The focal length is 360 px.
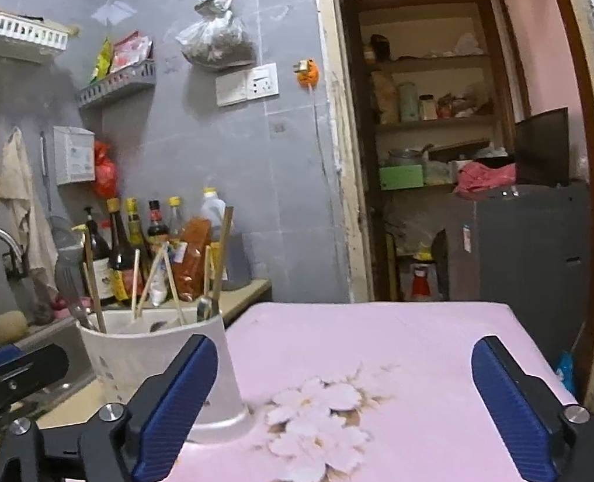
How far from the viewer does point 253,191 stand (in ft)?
2.964

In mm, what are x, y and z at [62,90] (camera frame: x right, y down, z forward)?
(-719, -441, 840)

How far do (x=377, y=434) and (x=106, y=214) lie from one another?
1.020m

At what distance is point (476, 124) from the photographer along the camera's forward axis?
6.036ft

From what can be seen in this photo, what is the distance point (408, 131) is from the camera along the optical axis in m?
1.971

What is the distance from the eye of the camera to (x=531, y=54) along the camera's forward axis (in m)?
1.297

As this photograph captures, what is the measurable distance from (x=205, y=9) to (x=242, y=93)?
25.9 centimetres

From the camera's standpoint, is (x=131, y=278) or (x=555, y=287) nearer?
(x=131, y=278)

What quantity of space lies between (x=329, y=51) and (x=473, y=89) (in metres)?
1.476

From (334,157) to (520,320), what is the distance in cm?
89.4

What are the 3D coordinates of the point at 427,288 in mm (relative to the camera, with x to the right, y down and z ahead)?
(651, 242, 1716)

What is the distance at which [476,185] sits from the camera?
5.369 feet

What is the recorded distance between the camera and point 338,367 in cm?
43.2

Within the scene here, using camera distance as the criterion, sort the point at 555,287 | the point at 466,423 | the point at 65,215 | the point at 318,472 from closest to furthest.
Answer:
the point at 318,472, the point at 466,423, the point at 65,215, the point at 555,287

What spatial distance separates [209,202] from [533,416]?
86.1 cm

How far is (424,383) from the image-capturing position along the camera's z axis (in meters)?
0.365

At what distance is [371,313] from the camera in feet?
1.922

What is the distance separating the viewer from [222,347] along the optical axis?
1.058ft

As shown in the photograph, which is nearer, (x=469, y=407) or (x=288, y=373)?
(x=469, y=407)

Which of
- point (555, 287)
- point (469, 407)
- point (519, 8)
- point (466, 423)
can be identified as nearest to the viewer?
point (466, 423)

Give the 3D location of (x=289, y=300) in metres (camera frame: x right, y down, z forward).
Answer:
(-0.019, 0.154, 0.929)

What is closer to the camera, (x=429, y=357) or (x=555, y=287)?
(x=429, y=357)

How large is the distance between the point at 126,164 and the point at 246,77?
1.536ft
